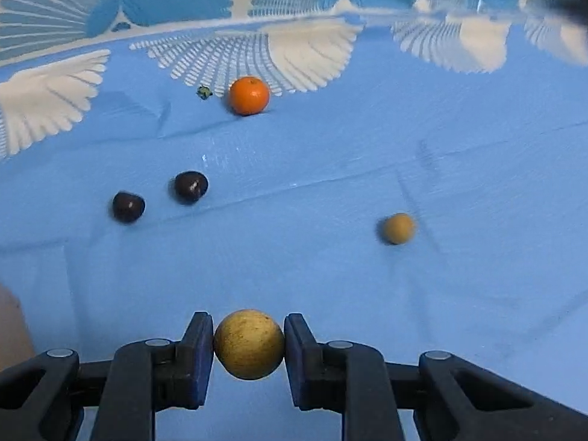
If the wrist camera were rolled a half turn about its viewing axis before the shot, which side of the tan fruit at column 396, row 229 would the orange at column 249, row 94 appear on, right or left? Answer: Right.
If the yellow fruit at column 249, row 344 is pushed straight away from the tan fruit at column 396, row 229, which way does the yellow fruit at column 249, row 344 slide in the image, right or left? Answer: Left.
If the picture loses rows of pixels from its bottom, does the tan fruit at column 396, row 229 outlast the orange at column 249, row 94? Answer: No.
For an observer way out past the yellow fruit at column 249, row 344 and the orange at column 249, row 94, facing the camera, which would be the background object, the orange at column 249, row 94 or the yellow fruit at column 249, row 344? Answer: The yellow fruit.
